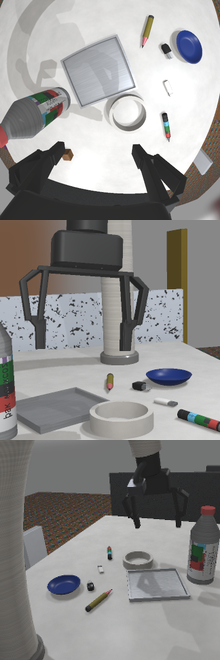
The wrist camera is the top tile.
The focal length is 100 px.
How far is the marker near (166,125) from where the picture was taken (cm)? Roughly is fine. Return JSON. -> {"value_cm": 24}
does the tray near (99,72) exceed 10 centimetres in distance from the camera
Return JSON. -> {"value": true}
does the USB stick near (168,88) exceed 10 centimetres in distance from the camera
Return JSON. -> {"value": true}
